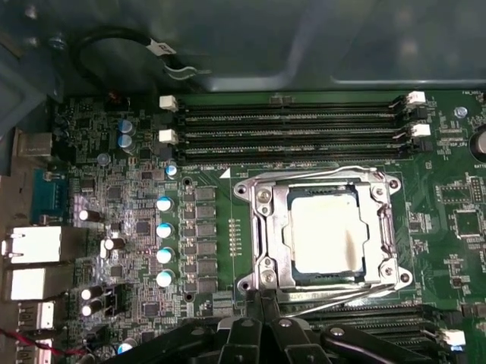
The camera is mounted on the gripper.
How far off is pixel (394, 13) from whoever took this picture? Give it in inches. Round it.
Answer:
5
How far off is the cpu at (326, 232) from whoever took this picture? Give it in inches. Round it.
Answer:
7
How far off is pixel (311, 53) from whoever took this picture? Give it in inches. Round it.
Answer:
6
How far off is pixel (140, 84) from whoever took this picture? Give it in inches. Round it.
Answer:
7
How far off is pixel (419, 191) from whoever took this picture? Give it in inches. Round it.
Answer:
7
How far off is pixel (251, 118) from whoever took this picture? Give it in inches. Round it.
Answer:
7
